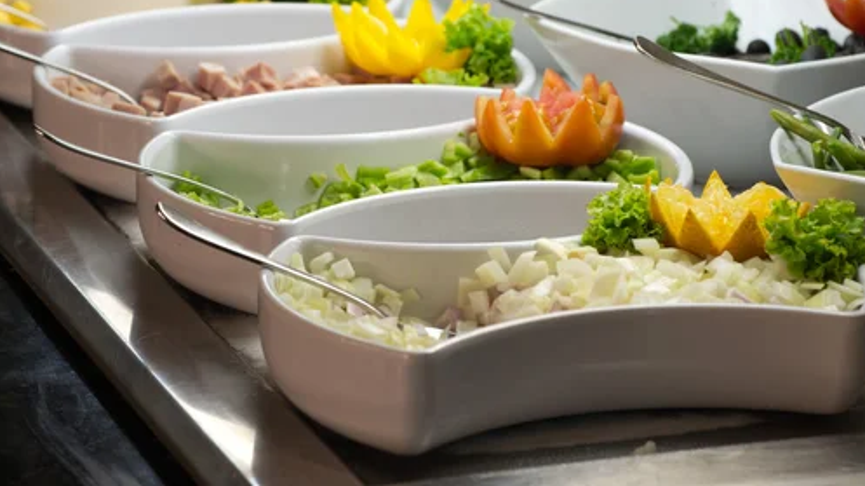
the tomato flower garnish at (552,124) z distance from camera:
1.3 metres.
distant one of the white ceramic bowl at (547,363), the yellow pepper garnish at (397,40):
The yellow pepper garnish.
